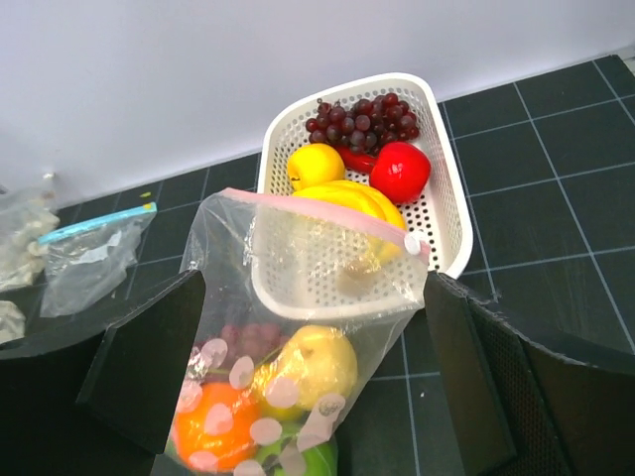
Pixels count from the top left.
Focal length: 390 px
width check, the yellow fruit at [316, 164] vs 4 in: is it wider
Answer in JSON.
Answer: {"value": false}
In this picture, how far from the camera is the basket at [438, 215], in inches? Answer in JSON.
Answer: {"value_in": 19.1}
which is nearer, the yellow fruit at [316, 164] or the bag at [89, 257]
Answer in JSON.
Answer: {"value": "yellow fruit"}
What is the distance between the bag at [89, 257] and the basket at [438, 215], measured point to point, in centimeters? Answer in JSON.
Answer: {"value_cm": 58.0}
